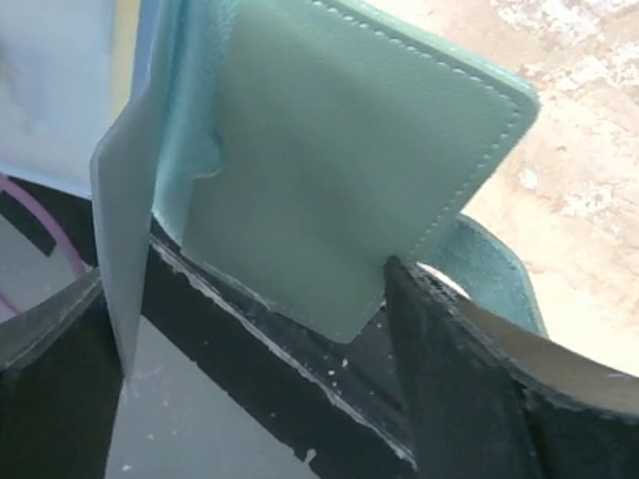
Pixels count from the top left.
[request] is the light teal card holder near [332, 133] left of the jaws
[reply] Nope.
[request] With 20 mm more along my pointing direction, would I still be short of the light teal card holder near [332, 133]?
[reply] Nope.
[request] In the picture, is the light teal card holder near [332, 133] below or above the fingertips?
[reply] Above.
